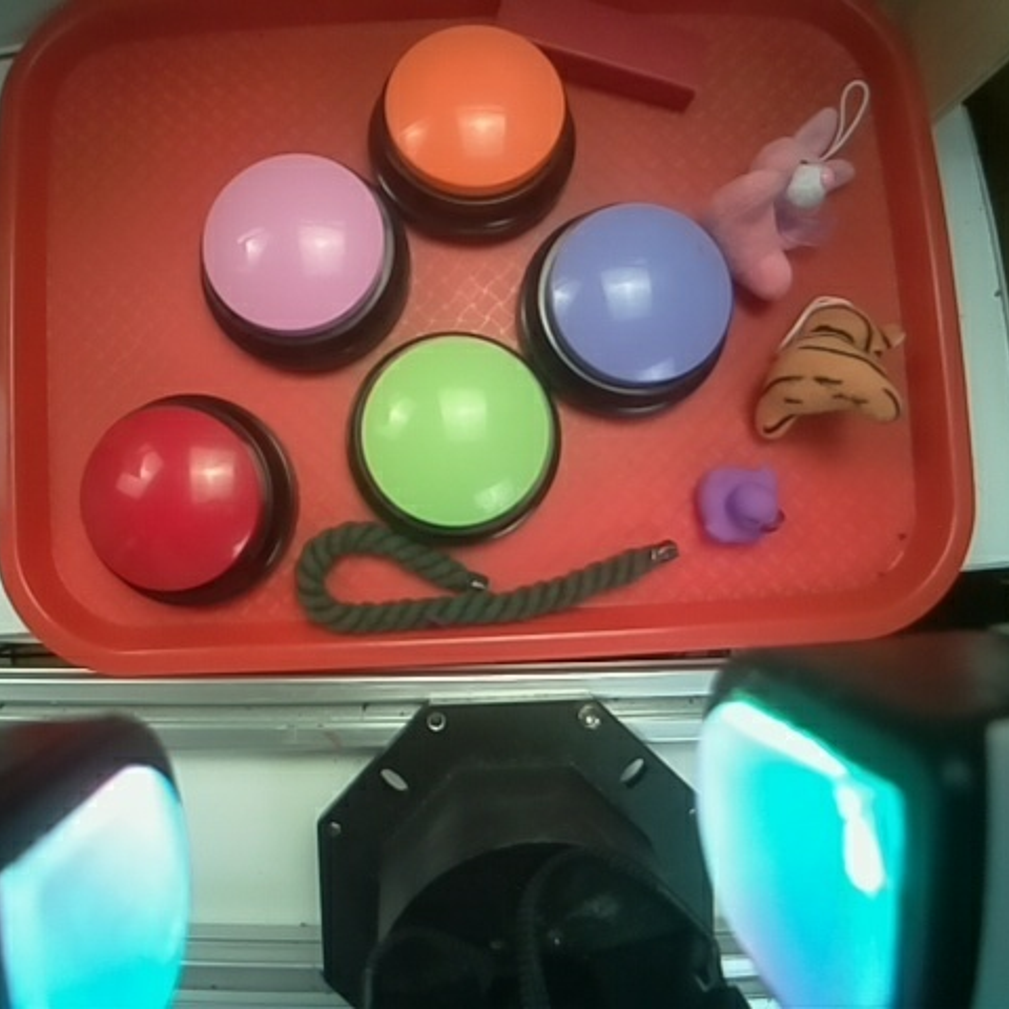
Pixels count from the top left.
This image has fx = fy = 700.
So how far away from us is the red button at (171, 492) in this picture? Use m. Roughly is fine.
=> About 0.26 m.
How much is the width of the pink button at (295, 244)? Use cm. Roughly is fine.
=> About 7 cm.
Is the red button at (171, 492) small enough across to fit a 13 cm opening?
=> Yes.
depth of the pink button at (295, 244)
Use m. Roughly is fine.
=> About 0.26 m.
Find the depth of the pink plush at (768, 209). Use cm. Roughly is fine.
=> About 27 cm.
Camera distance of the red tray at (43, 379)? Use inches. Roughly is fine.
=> About 11 in.
